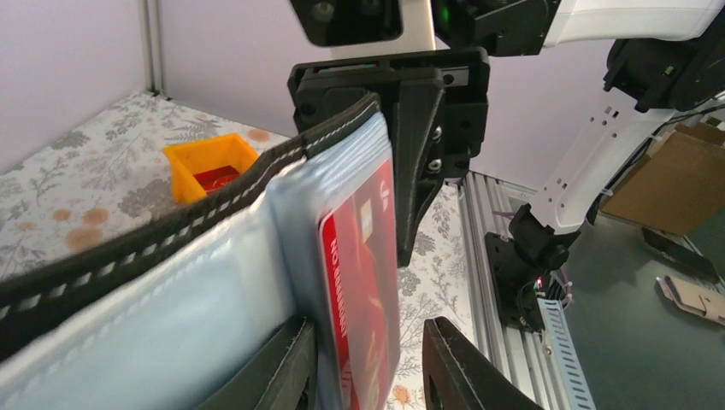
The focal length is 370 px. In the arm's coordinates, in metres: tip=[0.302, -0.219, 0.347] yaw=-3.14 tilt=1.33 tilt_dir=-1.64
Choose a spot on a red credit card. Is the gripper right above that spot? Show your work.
Red credit card: pixel (363, 256)
Going straight down, the gripper lands at: (361, 357)
Gap right in the image ≈ -0.005 m
Gap up in the image ≈ 0.016 m
Image right, in the arm's axes = (cos(yaw), sin(yaw)) = (cos(-3.14), sin(-3.14)) = (-1.000, -0.002)
Image up, in the arm's axes = (-sin(yaw), cos(yaw)) = (0.002, -1.000)
Move = gap right · image right + gap up · image up = -0.005 · (-1.000, -0.002) + 0.016 · (0.002, -1.000) = (0.005, -0.016) m
Goal = tip + move = (0.302, -0.219) + (0.005, -0.016) = (0.307, -0.235) m
Length of the move = √(0.005² + (-0.016)²) = 0.017 m
Lined up (within 0.02 m)? 0.017 < 0.02, so yes
